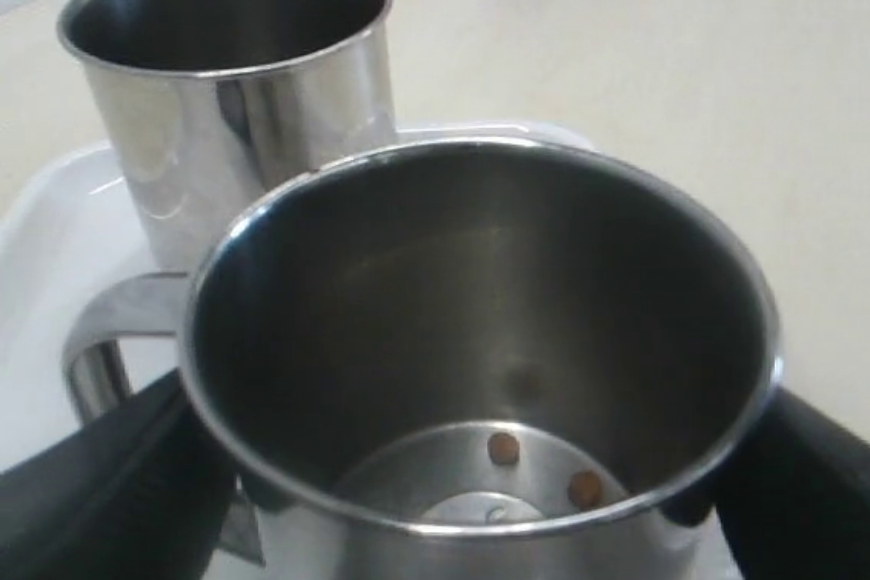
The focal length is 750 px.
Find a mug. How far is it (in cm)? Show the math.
Position in the image: (268, 80)
Opposite edges: (112, 139), (383, 22)
Size in the image = sqrt((383 - 112)^2 + (139 - 22)^2) = 295 px
Real size: about 7.3 cm
Distance = focal length * real size / size in the image = 750 * 7.3 / 295 = 18.6 cm
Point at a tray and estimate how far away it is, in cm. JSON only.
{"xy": [69, 231], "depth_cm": 25.1}
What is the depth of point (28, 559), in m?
0.07
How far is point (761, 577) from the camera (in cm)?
10.6
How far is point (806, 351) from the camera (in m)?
0.21
